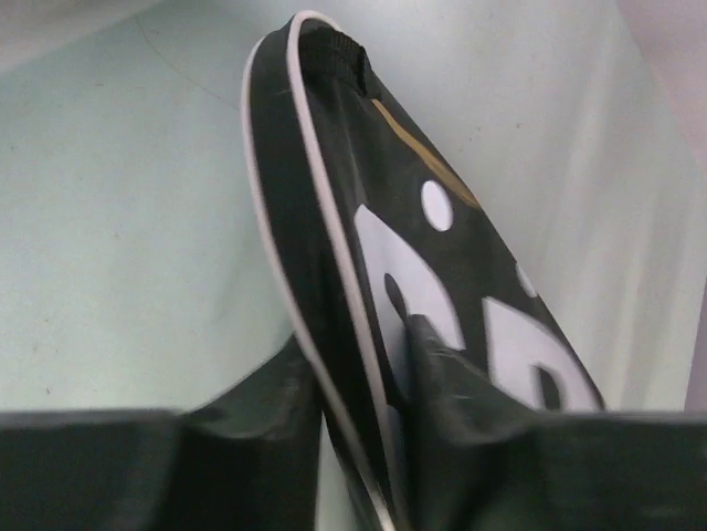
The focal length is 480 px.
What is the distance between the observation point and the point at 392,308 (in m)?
0.14

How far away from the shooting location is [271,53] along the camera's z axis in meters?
0.13

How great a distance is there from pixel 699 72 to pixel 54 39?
71.7 cm

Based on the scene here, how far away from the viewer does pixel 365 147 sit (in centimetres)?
16.7

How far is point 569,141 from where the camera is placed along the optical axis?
1.551ft

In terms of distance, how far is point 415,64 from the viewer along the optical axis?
337 millimetres

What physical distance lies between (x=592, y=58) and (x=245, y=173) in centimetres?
43.6

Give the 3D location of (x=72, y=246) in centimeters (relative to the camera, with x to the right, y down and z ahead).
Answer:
(-12.2, -0.8, 21.2)

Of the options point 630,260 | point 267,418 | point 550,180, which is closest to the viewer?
point 267,418

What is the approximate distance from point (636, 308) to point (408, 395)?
0.58 meters

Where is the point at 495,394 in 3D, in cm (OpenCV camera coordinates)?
(2.6, 2.3, 8.4)

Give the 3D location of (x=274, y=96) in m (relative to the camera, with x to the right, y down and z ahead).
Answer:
(-0.020, -0.043, 0.123)

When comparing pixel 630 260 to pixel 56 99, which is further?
pixel 630 260

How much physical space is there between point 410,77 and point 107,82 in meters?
0.20

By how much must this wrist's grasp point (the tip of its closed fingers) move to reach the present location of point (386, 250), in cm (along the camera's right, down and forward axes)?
(0.5, -2.3, 0.7)

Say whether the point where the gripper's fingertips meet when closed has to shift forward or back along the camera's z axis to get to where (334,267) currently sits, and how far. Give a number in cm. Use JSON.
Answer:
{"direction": "back", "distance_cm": 3.9}

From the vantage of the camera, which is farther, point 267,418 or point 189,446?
point 267,418

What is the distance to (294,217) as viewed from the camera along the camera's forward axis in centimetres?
11.4

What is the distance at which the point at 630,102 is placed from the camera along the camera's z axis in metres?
0.56

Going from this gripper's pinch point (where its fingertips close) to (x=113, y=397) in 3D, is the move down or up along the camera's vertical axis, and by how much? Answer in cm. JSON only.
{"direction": "down", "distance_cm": 4.3}

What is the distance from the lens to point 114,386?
0.22m

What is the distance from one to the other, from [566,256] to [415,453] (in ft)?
1.38

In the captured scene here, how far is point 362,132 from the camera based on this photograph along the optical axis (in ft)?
0.56

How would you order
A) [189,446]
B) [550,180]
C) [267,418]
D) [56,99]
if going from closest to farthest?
[189,446] < [267,418] < [56,99] < [550,180]

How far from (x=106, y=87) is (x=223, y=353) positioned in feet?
0.45

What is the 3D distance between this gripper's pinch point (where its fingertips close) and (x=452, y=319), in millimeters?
36

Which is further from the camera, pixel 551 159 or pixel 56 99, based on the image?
pixel 551 159
